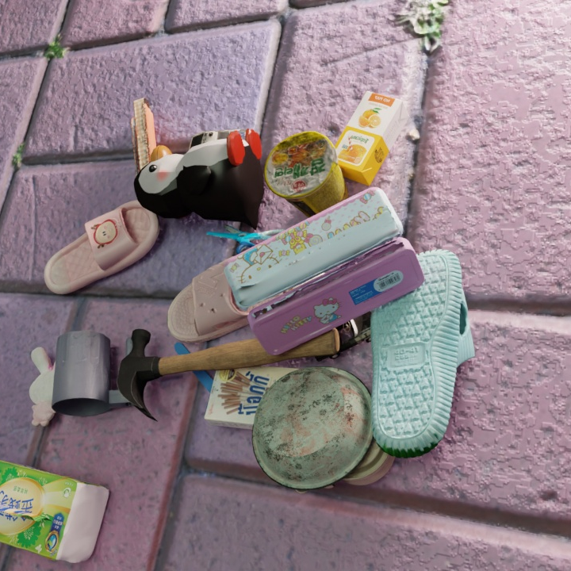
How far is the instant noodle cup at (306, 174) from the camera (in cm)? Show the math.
Edge pixels: (288, 137), (324, 210)
Actual size across the line of sight ≈ 11.0 cm
Apparent size = √((324 − 288)² + (210 − 137)²) = 81 px
Focal length ≈ 730 px
Distance from the camera = focal length × actual size / apparent size = 730 × 11.0 / 81 = 99.1 cm
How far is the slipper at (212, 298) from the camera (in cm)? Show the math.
Edge pixels: (241, 254), (173, 336)
Actual size across the line of sight ≈ 14.6 cm
Apparent size = √((241 − 173)² + (336 − 254)²) = 107 px
Distance from the camera = focal length × actual size / apparent size = 730 × 14.6 / 107 = 99.6 cm
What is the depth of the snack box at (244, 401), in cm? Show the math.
Edge pixels: (205, 419), (297, 369)
Actual size across the line of sight ≈ 13.4 cm
Apparent size = √((297 − 205)² + (419 − 369)²) = 105 px
Distance from the camera = focal length × actual size / apparent size = 730 × 13.4 / 105 = 93.2 cm
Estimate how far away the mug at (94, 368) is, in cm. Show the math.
Edge pixels: (90, 330), (90, 416)
Actual size across the line of sight ≈ 12.4 cm
Apparent size = 416 − 330 = 86 px
Distance from the camera = focal length × actual size / apparent size = 730 × 12.4 / 86 = 105.3 cm
